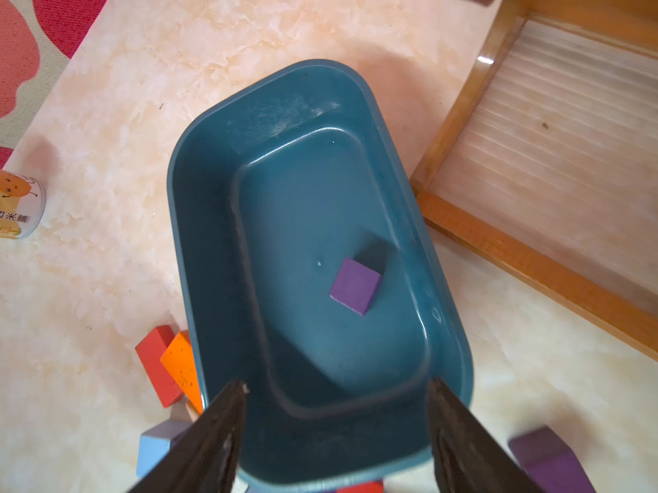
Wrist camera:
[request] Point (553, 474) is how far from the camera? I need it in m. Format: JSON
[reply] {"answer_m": 0.159}
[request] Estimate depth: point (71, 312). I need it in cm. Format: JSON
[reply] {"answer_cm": 30.0}
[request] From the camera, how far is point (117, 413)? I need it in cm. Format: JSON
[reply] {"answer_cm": 27.0}
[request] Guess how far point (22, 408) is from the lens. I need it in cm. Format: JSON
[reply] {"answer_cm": 30.0}
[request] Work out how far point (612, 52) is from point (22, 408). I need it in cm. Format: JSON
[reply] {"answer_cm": 61.8}
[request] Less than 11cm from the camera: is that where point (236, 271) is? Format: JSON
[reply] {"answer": false}
